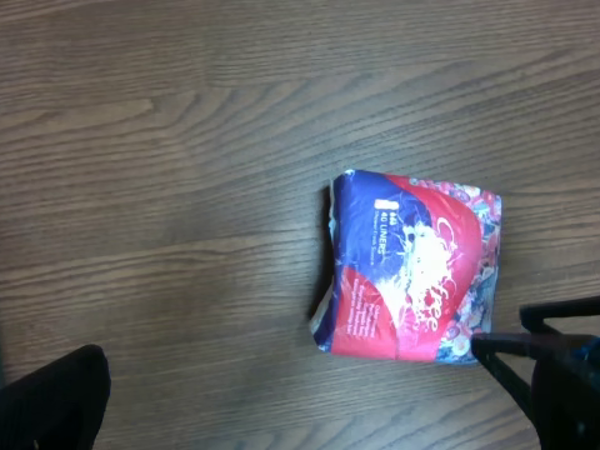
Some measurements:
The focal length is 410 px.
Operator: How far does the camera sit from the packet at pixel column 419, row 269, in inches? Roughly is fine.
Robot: 11 in
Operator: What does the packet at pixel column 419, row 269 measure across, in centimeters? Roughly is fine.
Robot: 12 cm
